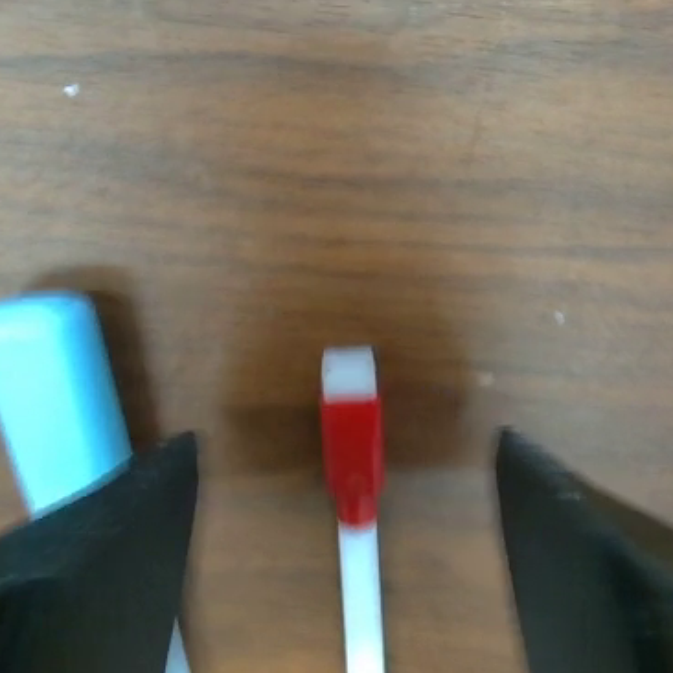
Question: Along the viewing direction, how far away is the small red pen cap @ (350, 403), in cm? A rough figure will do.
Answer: It's about 15 cm away.

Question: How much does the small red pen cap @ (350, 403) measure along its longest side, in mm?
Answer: 40 mm, roughly.

